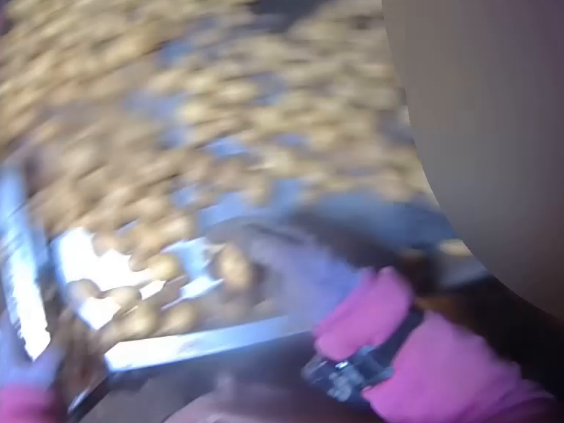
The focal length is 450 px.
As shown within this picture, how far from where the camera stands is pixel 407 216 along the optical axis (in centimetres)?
54.1

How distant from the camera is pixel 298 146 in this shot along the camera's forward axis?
0.542 meters

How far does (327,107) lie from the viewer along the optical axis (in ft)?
1.792

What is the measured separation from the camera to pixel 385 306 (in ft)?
1.129

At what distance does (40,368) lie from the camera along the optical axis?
38.2 cm

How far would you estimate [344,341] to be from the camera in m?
0.360

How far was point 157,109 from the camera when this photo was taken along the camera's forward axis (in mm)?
529

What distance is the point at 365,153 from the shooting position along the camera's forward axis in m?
0.546
